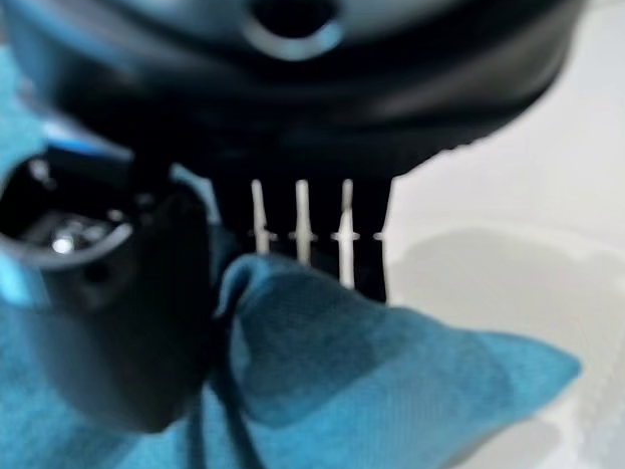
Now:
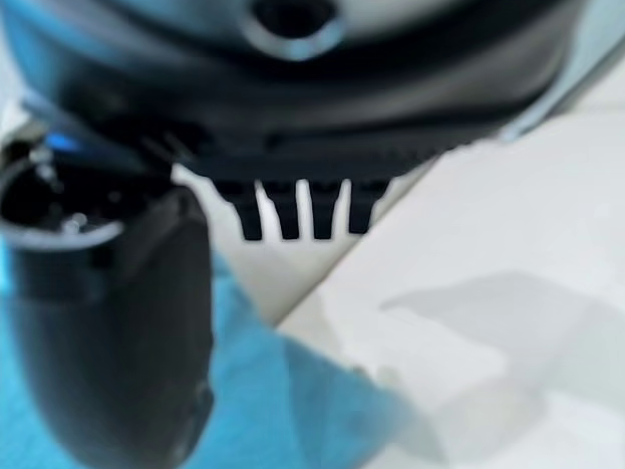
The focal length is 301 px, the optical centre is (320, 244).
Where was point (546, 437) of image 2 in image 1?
out of view
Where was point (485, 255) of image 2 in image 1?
hidden
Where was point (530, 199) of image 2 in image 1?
hidden
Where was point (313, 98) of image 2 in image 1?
on the gripper
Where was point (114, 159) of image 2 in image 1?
on the gripper
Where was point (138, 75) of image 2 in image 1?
on the gripper
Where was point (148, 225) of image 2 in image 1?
on the gripper
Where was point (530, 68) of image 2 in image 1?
on the gripper
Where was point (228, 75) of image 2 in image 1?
on the gripper
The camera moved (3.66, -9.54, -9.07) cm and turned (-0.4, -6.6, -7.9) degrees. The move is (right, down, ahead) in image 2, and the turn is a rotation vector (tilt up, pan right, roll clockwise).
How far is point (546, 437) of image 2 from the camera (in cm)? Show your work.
Match in image 1: out of view, so can't triangulate
Depth by eye ≈ 19.5 cm
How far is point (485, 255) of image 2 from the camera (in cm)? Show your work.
Match in image 1: hidden, so can't triangulate
Depth by eye ≈ 31.6 cm
